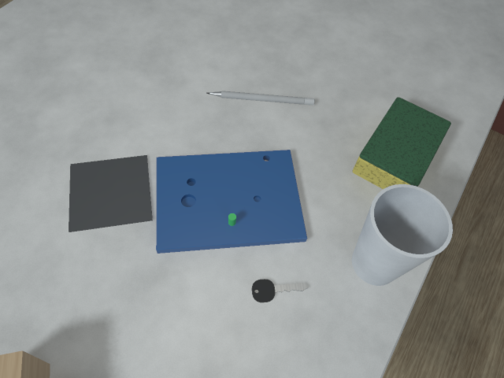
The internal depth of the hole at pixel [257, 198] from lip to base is 0.4 cm.
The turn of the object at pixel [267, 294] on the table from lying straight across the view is 6°.
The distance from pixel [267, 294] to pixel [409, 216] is 15.3 cm.
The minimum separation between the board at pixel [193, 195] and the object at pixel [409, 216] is 4.8 cm.
